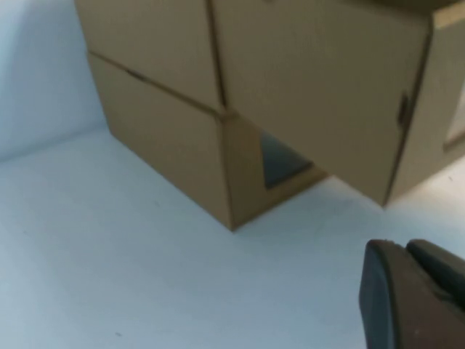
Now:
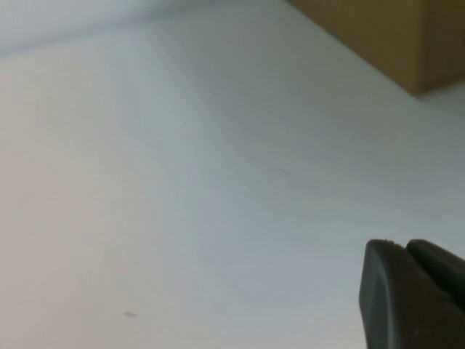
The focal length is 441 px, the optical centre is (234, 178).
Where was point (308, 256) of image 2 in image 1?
out of view
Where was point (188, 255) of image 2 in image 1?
out of view
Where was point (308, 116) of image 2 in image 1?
[147, 283]
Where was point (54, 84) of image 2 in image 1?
out of view
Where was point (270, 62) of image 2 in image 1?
[105, 225]
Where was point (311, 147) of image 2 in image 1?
[154, 318]
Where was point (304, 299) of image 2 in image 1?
out of view
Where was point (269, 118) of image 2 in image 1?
[110, 292]
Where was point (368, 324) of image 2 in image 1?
on the gripper
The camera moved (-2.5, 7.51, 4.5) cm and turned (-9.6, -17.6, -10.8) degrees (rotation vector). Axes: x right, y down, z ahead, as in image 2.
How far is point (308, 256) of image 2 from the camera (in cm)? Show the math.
Match in image 1: out of view, so can't triangulate
Depth by eye ≈ 27.6 cm
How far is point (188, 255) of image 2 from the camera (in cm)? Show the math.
Match in image 1: out of view, so can't triangulate
Depth by eye ≈ 29.4 cm
